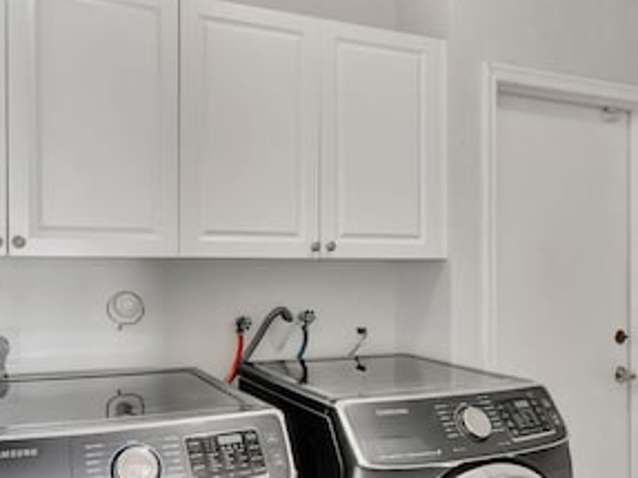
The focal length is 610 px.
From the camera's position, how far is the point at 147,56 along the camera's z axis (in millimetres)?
1708

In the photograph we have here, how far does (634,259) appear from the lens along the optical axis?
2748mm

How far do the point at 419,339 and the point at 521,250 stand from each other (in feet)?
1.79

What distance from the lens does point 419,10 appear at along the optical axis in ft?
7.95

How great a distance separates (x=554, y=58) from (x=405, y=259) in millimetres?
1004

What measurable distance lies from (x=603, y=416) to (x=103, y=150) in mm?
2273

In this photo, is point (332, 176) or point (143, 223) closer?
point (143, 223)

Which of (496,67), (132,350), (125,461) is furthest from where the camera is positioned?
(496,67)

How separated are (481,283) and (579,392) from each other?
0.76m

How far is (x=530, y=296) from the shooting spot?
250cm

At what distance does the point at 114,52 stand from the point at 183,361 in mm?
998

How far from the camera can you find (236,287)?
212cm

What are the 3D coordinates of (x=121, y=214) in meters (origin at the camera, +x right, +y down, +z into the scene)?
(-0.56, -0.07, 1.64)

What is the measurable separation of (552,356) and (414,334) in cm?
60

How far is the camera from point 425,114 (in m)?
2.18

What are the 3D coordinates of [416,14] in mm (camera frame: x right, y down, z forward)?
(353, -842, 2433)

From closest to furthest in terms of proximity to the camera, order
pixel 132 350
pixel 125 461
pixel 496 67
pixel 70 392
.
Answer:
pixel 125 461 → pixel 70 392 → pixel 132 350 → pixel 496 67

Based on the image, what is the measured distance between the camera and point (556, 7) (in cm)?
252

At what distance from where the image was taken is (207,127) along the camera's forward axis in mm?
1788

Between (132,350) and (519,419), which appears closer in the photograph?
(519,419)

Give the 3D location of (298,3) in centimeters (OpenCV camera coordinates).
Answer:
(-9, -87, 234)

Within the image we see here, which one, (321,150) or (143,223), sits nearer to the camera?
(143,223)

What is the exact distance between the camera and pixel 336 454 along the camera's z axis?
56.3 inches
